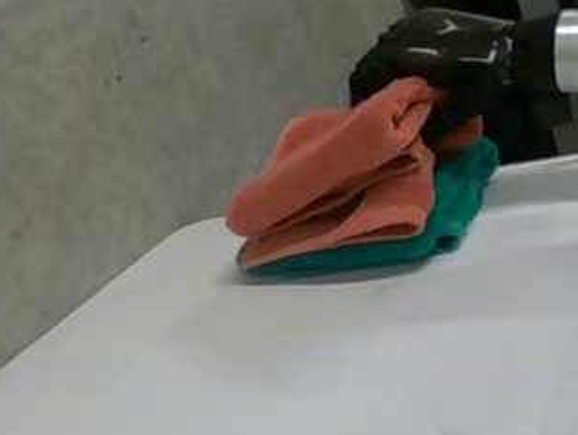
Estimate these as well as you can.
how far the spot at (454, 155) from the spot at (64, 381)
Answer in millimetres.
394 mm
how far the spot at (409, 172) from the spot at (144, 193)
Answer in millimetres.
452 mm
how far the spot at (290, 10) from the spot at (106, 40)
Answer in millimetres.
464 mm
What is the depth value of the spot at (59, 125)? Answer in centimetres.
83.5 cm
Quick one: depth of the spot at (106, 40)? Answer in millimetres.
908 mm
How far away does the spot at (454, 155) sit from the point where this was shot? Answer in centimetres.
65.8 cm
